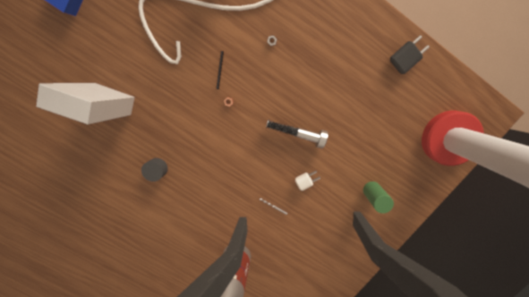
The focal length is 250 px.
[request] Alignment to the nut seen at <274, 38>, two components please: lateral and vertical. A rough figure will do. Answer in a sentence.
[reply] Shift 2 centimetres to the left and 14 centimetres up.
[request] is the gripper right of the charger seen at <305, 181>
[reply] No.
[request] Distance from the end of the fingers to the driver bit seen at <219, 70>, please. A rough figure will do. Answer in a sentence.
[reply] It measures 32 centimetres.
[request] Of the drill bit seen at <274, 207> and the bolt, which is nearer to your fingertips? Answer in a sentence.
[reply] The bolt — that one's closer.
